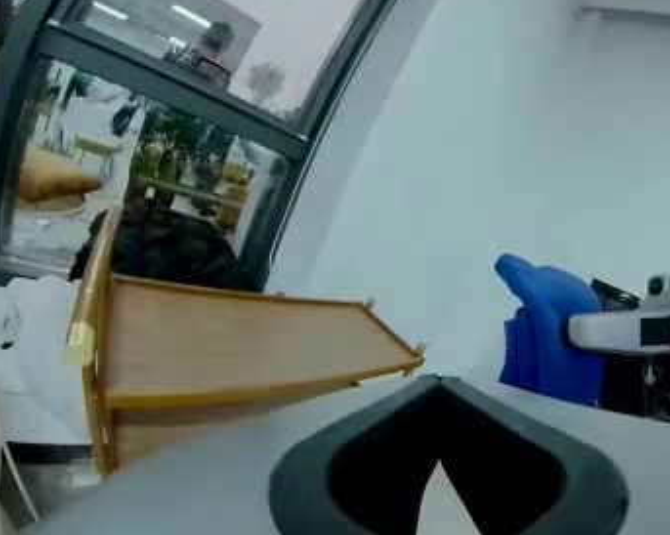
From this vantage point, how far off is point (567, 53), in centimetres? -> 105.6cm.
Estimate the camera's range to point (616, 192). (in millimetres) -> 908mm.
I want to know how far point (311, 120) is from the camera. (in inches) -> 36.8in.
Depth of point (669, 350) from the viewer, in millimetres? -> 116mm.
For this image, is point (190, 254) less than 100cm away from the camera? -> Yes.
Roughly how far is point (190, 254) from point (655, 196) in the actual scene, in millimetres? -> 1808mm.
